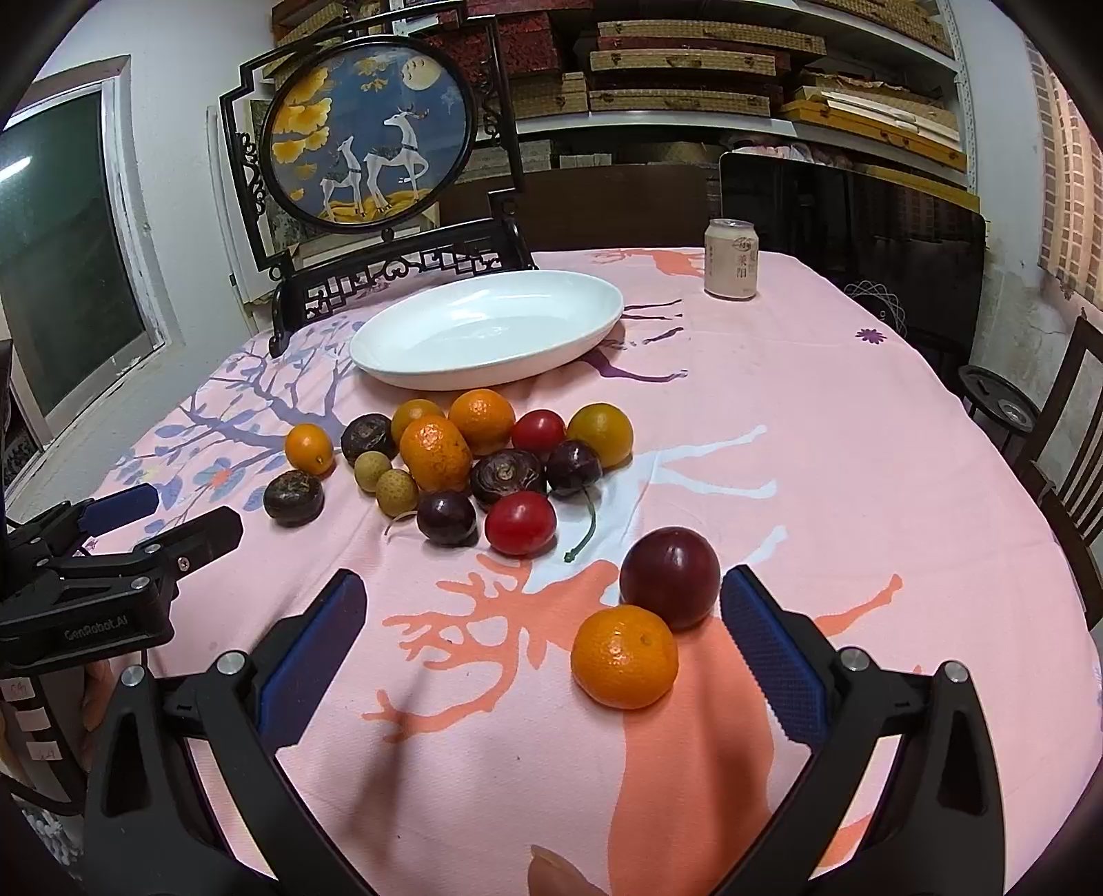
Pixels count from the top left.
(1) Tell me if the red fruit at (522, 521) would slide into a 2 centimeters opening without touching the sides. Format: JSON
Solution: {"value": false}
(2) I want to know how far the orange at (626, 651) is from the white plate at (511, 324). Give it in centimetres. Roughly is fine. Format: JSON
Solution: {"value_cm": 36}
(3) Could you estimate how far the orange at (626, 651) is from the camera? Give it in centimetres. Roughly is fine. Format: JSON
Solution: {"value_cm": 13}
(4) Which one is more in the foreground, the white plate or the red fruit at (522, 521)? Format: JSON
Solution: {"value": "red fruit"}
